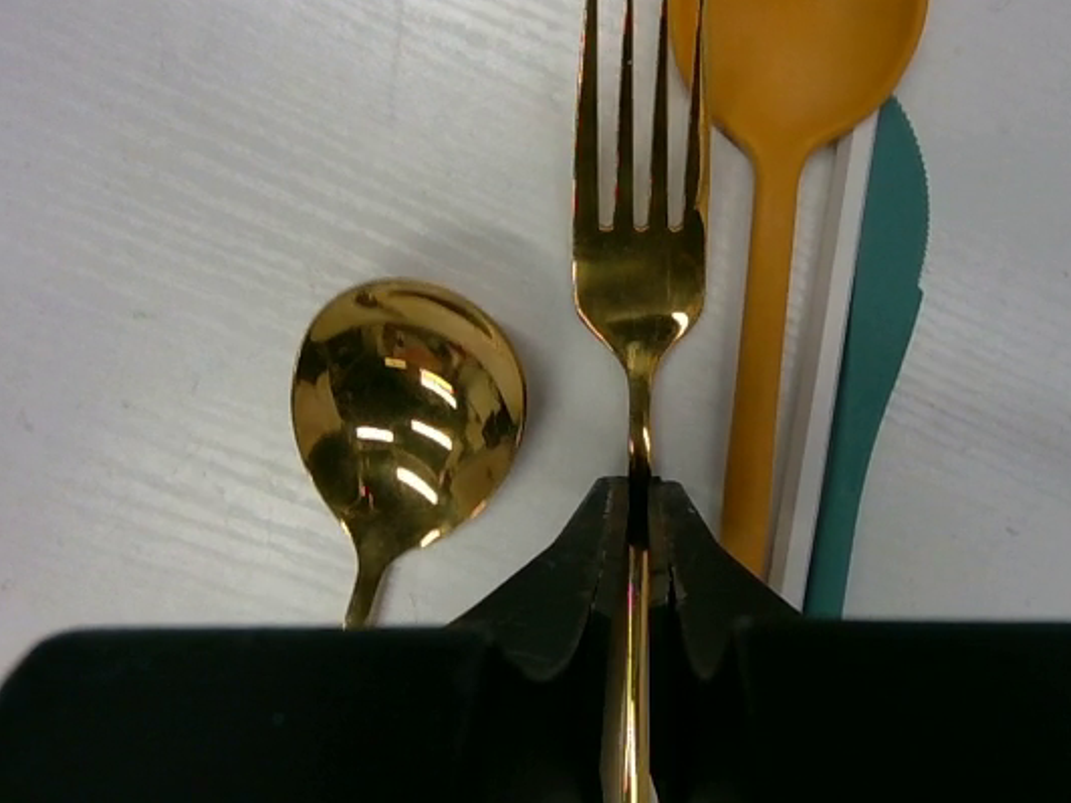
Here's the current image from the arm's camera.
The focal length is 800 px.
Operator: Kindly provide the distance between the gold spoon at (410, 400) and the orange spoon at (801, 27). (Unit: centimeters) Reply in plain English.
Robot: Between the gold spoon at (410, 400) and the orange spoon at (801, 27), the distance is 8 cm.
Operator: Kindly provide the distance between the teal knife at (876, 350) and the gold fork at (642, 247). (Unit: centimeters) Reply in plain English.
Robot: Between the teal knife at (876, 350) and the gold fork at (642, 247), the distance is 5 cm.
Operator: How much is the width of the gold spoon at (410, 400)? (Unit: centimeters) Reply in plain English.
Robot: The span of the gold spoon at (410, 400) from edge to edge is 4 cm.
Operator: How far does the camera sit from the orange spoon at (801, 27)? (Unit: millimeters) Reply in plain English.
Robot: The range from the camera to the orange spoon at (801, 27) is 124 mm.
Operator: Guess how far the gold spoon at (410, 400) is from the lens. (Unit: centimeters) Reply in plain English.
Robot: Along the camera's viewing axis, the gold spoon at (410, 400) is 12 cm out.
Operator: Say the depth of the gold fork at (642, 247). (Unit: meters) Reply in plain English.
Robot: The gold fork at (642, 247) appears at a camera distance of 0.14 m.
